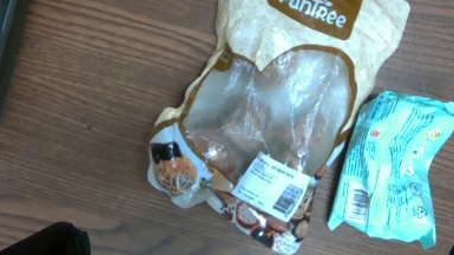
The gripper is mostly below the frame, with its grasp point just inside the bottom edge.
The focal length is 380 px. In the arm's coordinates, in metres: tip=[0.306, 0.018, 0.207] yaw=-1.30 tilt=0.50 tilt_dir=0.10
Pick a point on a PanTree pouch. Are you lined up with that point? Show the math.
PanTree pouch: pixel (245, 144)
Going straight down, the gripper lands at: (240, 165)
Gap right in the image ≈ 0.003 m
Gap up in the image ≈ 0.016 m
Image right, in the arm's axes = (cos(yaw), sin(yaw)) = (cos(-1.30), sin(-1.30)) = (0.267, -0.964)
Image up, in the arm's axes = (-sin(yaw), cos(yaw)) = (0.964, 0.267)
Move = gap right × image right + gap up × image up = 0.003 × (0.267, -0.964) + 0.016 × (0.964, 0.267) = (0.016, 0.001) m
New position = tip + move = (0.306, 0.018) + (0.016, 0.001) = (0.322, 0.019) m
Length of the move = √(0.016² + 0.001²) = 0.016 m
Lined up (within 0.02 m)? 0.016 < 0.02, so yes
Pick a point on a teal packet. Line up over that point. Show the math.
Teal packet: pixel (408, 124)
Going straight down, the gripper lands at: (240, 165)
Gap right in the image ≈ 0.124 m
Gap up in the image ≈ 0.032 m
Image right, in the arm's axes = (cos(yaw), sin(yaw)) = (cos(-1.30), sin(-1.30)) = (0.267, -0.964)
Image up, in the arm's axes = (-sin(yaw), cos(yaw)) = (0.964, 0.267)
Move = gap right × image right + gap up × image up = 0.124 × (0.267, -0.964) + 0.032 × (0.964, 0.267) = (0.064, -0.111) m
New position = tip + move = (0.306, 0.018) + (0.064, -0.111) = (0.370, -0.093) m
Length of the move = √(0.064² + (-0.111)²) = 0.128 m
Lined up before the move (within 0.02 m)? 0.128 ≥ 0.02, so no
